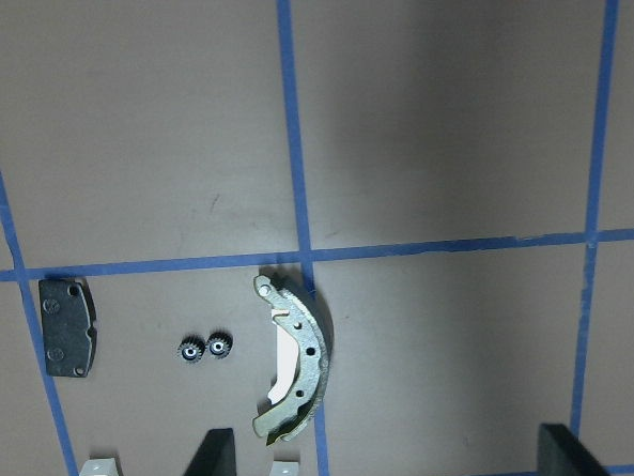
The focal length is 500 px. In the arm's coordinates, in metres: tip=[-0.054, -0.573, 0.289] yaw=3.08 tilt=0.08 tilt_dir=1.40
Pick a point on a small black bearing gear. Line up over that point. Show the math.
Small black bearing gear: at (190, 350)
Going straight down, the gripper lands at: (363, 261)
Offset right in the image ≈ -0.160 m
Offset up in the image ≈ -0.079 m
Image right, in the arm's axes = (cos(yaw), sin(yaw)) = (cos(3.08), sin(3.08)) = (-0.998, 0.062)
Image up, in the arm's axes = (-sin(yaw), cos(yaw)) = (-0.062, -0.998)
Move = offset right × image right + offset up × image up = -0.160 × (-0.998, 0.062) + (-0.079) × (-0.062, -0.998) = (0.165, 0.069) m
Goal = tip + move = (-0.054, -0.573) + (0.165, 0.069) = (0.111, -0.504) m
Distance to move = √(0.165² + 0.069²) = 0.179 m
Lined up before moving (within 0.02 m)? 0.179 ≥ 0.02, so no
